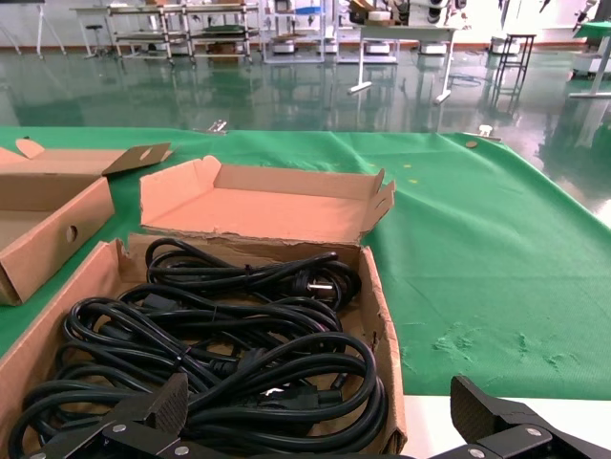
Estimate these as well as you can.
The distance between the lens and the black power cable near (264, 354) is 10 inches.
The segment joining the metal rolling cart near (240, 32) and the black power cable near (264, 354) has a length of 183 inches.
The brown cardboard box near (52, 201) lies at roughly 19 inches from the camera.
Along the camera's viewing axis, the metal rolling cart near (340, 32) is 165 inches out.
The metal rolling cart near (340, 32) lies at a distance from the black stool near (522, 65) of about 80 inches.
